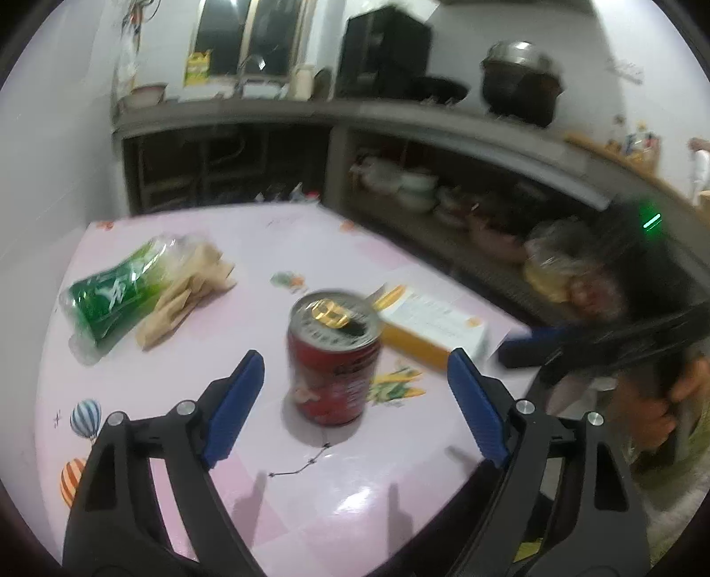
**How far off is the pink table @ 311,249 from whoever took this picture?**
around 17.3 inches

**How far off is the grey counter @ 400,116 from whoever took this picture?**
around 29.8 inches

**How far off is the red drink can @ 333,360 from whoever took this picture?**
around 6.0 inches

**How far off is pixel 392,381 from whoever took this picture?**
around 9.5 inches

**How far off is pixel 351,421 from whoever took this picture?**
around 7.8 inches

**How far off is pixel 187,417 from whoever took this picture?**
around 2.6 inches

